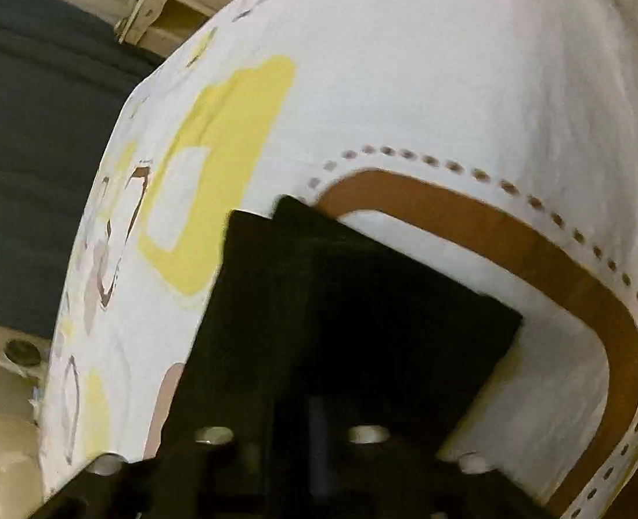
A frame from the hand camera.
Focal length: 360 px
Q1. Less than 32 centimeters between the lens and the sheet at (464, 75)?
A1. yes

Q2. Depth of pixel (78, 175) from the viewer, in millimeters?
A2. Depth: 2353 millimeters.

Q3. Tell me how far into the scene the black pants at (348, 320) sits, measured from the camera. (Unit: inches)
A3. 5.0 inches or so.

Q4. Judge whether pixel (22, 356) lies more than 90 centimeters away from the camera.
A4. yes

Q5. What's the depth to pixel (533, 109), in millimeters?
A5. Estimated at 110 millimeters.

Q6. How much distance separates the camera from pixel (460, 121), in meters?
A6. It's roughly 0.131 meters from the lens.

